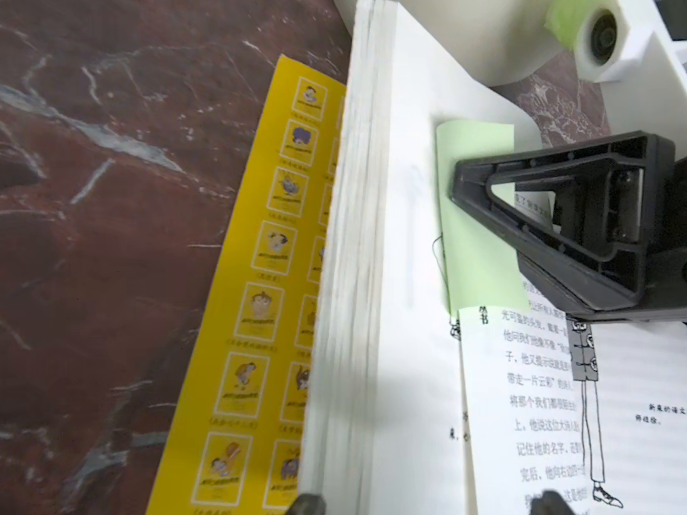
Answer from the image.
Which is nearest the camera out of the spot at <13, 325> and the spot at <140, 219>? Answer: spot at <13, 325>
Could you estimate how far the pale green sticky note is from the camera? Use cm. Leave out the unit. Write 'unknown' for anything that's not in the picture. Answer: 15.0
